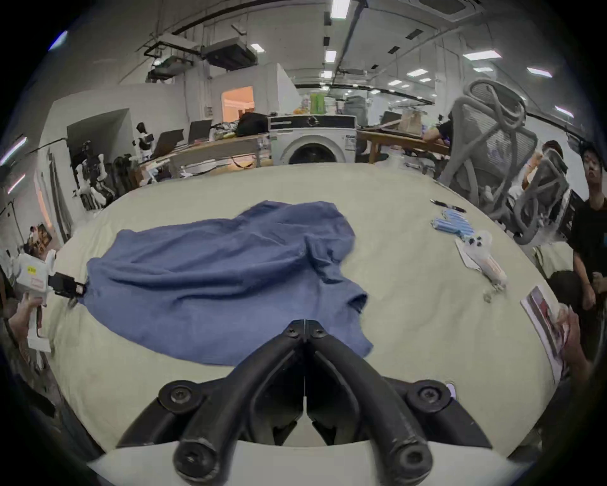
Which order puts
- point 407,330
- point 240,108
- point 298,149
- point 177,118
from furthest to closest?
1. point 240,108
2. point 177,118
3. point 298,149
4. point 407,330

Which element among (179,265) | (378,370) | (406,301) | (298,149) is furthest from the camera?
(298,149)

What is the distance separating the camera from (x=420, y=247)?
28.5 centimetres

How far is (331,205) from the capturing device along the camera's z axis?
33.6 cm

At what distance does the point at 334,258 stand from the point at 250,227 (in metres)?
0.166

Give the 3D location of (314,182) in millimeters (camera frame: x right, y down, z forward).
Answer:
(36, -207, 594)

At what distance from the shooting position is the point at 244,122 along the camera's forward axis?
98.5cm

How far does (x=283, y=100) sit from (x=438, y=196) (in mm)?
6540

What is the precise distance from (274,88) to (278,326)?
645.7 centimetres

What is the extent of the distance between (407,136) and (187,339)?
57.78 inches

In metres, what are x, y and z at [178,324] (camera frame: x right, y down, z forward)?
(-0.159, 0.103, 0.178)

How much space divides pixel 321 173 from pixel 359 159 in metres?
0.669

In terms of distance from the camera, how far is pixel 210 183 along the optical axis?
699 millimetres

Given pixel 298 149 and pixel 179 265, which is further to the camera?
pixel 298 149

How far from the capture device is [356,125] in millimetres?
996

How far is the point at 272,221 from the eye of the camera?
0.324 metres

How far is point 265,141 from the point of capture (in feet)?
3.478

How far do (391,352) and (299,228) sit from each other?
0.234 meters

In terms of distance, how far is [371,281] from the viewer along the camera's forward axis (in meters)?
0.233

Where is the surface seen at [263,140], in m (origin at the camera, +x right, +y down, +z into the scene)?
(-0.259, -0.669, 1.033)

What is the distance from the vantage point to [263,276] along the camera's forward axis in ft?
0.727

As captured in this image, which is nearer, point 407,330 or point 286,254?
point 407,330

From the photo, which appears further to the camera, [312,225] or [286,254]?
[312,225]
